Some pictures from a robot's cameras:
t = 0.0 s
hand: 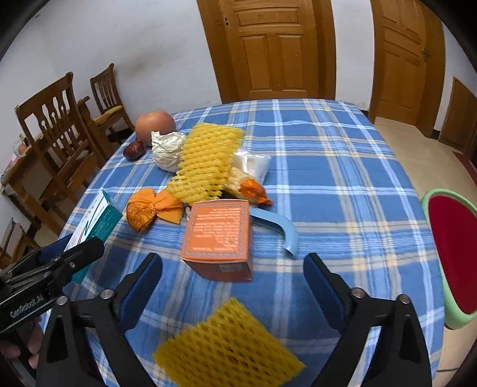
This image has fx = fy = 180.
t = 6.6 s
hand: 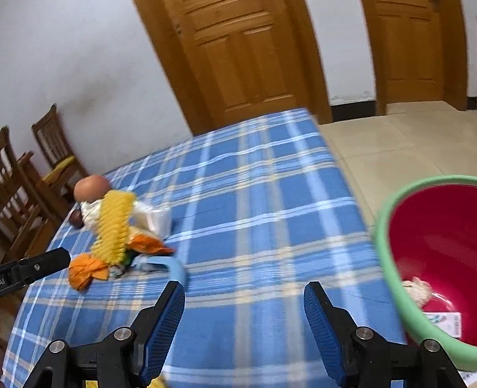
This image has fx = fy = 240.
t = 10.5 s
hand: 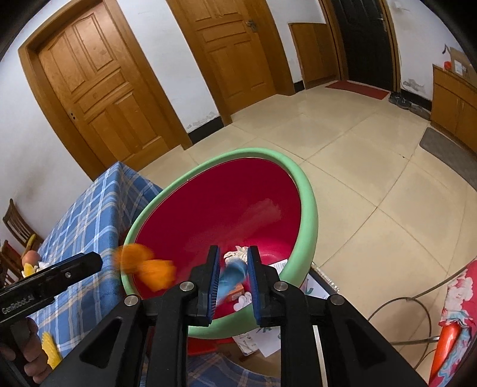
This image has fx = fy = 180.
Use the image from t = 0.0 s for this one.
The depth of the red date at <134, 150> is 0.281 meters.
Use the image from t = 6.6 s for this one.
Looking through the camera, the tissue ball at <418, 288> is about 0.313 meters away.
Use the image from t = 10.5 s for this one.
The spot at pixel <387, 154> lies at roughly 0.797 meters from the camera.
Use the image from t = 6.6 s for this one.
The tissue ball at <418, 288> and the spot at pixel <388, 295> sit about 0.282 meters from each other.
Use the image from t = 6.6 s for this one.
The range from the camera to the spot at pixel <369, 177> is 1.037 meters.
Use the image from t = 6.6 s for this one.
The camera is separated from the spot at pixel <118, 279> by 0.243 meters.
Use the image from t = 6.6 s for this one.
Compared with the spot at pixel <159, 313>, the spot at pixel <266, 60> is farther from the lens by 1.439 meters.
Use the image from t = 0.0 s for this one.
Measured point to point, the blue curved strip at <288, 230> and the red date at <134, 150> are 0.285 meters apart.
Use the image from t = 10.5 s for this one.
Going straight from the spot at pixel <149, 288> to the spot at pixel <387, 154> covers 1.259 meters.
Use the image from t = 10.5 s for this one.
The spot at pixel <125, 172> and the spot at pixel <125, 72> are 1.431 meters apart.
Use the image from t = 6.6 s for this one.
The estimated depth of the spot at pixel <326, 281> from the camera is 0.168 meters.
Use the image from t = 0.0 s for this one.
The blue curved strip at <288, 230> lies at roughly 0.140 meters from the camera.
